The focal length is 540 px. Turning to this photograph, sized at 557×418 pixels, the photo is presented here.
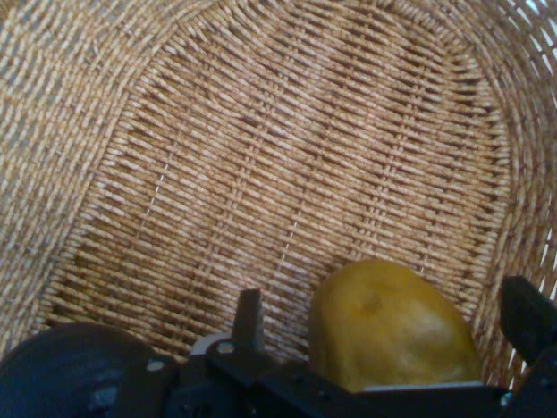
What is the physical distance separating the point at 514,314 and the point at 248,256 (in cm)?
11.1

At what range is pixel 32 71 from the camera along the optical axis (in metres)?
0.216

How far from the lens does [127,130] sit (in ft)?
0.785

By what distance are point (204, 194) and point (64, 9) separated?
0.092 meters

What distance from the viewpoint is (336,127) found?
0.239 m

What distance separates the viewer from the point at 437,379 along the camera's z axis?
6.85 inches

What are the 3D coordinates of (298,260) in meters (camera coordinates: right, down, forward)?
(0.009, 0.022, 0.233)

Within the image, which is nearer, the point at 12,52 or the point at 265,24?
the point at 12,52

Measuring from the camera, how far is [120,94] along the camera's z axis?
0.237 m

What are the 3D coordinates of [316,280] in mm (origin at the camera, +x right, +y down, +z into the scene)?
(16, 31, 231)

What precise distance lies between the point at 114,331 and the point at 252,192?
3.23 inches

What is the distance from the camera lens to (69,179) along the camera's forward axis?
0.759ft

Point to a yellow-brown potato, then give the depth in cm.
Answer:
(392, 323), 18.2 cm

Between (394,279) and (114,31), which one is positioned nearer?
(394,279)

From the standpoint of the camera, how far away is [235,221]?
9.31 inches

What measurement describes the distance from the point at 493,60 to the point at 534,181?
0.057 m

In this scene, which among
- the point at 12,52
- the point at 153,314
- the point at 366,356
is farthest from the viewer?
the point at 153,314

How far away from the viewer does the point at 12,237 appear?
0.225 m
